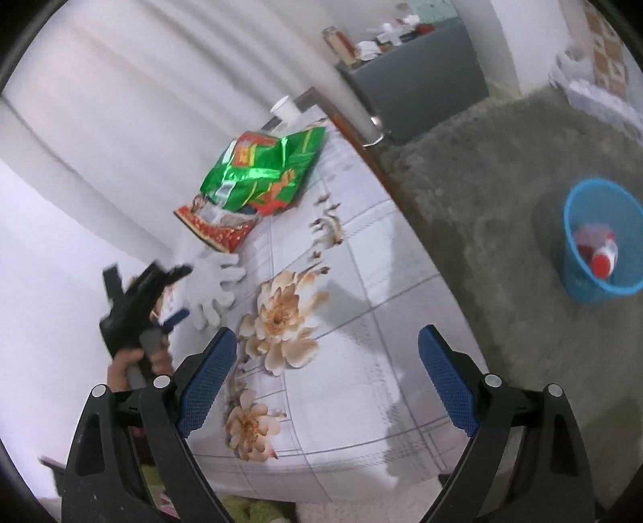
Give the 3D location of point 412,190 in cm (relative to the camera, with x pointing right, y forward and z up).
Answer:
(29.0, 78.6, 25.6)

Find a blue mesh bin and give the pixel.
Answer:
[603,250]

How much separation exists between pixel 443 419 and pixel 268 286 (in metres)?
0.201

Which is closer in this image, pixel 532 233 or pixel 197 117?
pixel 532 233

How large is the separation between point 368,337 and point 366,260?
6.0cm

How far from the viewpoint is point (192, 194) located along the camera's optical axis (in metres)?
1.027

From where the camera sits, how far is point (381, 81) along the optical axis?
70.9 centimetres

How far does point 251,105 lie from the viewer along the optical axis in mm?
835

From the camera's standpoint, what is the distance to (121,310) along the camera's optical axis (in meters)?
0.207

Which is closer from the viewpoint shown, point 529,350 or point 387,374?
point 387,374

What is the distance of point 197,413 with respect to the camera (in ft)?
0.215

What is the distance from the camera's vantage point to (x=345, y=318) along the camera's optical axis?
178mm

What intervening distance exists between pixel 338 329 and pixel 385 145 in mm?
1011

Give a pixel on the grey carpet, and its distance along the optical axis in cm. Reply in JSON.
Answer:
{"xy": [482, 181], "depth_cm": 63.7}

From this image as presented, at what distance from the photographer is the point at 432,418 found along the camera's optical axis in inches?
4.62

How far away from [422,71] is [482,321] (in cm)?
88.6

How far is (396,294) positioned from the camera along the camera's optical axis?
163 mm

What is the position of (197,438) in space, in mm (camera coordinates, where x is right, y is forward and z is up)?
(-156, 215, -207)

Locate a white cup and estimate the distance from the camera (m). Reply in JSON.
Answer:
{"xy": [285, 108], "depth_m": 0.586}

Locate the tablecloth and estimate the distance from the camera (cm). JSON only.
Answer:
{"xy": [354, 281], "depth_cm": 18.8}

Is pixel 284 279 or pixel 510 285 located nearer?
pixel 284 279
